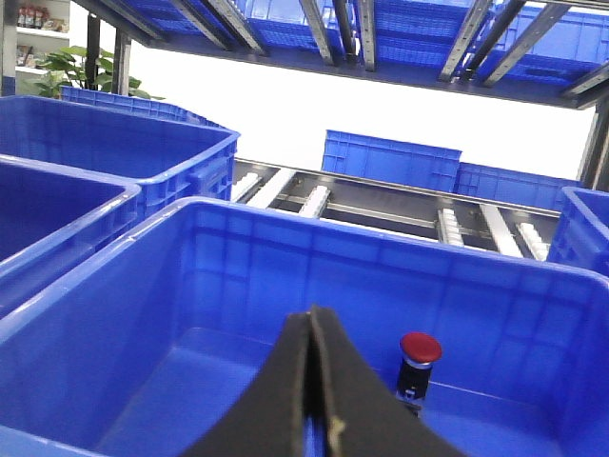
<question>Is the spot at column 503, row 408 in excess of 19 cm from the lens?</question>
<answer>yep</answer>
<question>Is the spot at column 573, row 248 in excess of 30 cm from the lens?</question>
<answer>yep</answer>
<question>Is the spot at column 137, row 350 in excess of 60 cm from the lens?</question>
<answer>nope</answer>
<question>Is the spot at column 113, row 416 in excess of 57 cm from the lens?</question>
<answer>nope</answer>
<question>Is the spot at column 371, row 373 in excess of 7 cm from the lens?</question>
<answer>yep</answer>
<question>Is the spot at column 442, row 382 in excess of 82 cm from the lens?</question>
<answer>nope</answer>
